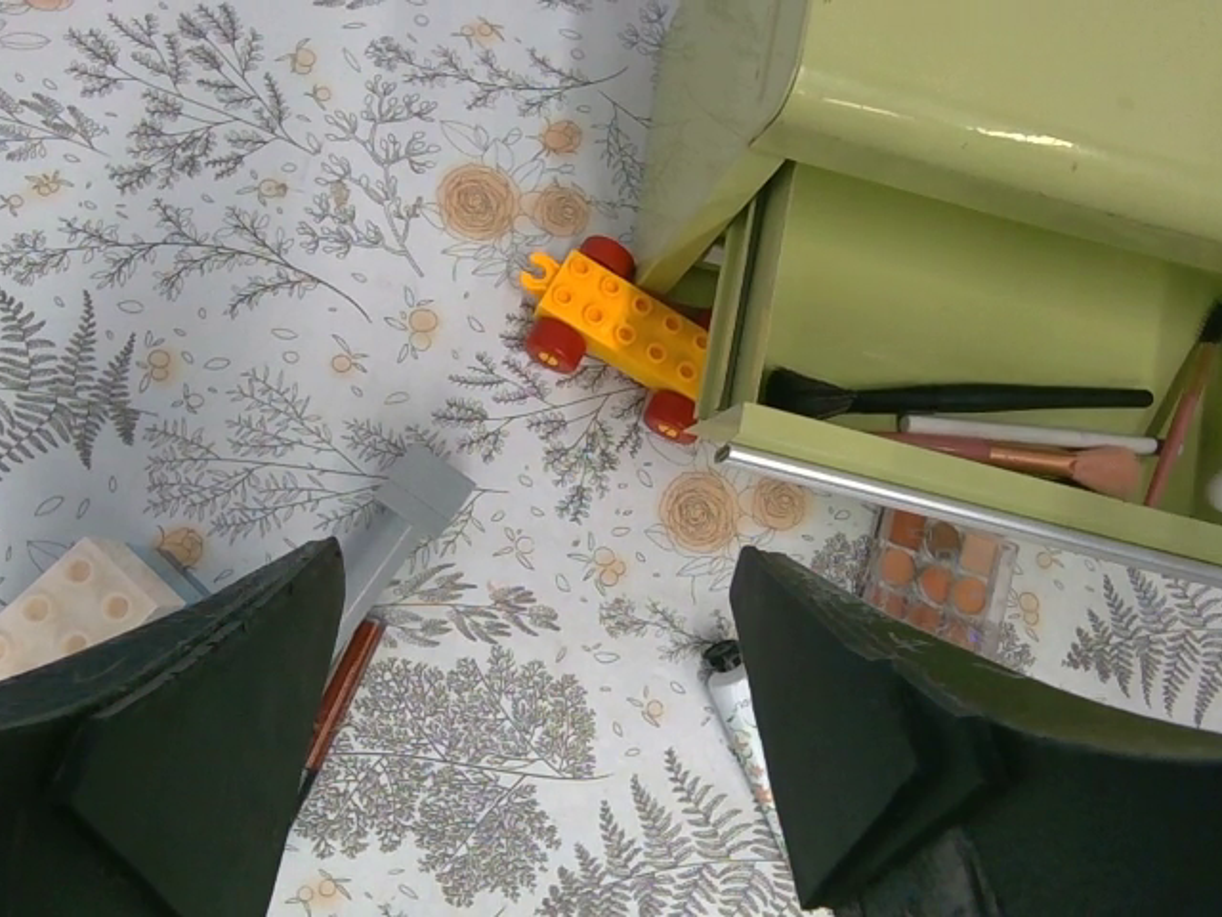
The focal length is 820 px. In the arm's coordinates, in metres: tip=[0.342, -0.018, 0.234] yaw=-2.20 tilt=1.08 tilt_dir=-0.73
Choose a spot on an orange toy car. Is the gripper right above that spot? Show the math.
Orange toy car: pixel (600, 319)
Spot straight below the gripper: (451, 605)
Error right in the image ~ 0.060 m
Error up in the image ~ 0.124 m
Image right, in the arm's axes = (cos(yaw), sin(yaw)) = (cos(-2.20), sin(-2.20)) = (-0.589, -0.808)
Image up, in the arm's axes = (-sin(yaw), cos(yaw)) = (0.808, -0.589)
Move = error right * image right + error up * image up = 0.060 * (-0.589, -0.808) + 0.124 * (0.808, -0.589) = (0.065, -0.122) m
Target = tip + move = (0.342, -0.018) + (0.065, -0.122) = (0.407, -0.140) m
Length of the move = sqrt(0.065**2 + (-0.122)**2) = 0.138 m
Lined up (within 0.02 m)? 0.138 >= 0.02, so no
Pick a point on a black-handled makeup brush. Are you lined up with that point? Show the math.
Black-handled makeup brush: pixel (797, 392)
Spot straight below the gripper: (451, 605)
Error right in the image ~ 0.120 m
Error up in the image ~ 0.076 m
Image right, in the arm's axes = (cos(yaw), sin(yaw)) = (cos(-2.20), sin(-2.20)) = (-0.589, -0.808)
Image up, in the arm's axes = (-sin(yaw), cos(yaw)) = (0.808, -0.589)
Move = error right * image right + error up * image up = 0.120 * (-0.589, -0.808) + 0.076 * (0.808, -0.589) = (-0.009, -0.142) m
Target = tip + move = (0.342, -0.018) + (-0.009, -0.142) = (0.333, -0.160) m
Length of the move = sqrt((-0.009)**2 + (-0.142)**2) = 0.142 m
Lined up (within 0.02 m)? 0.142 >= 0.02, so no
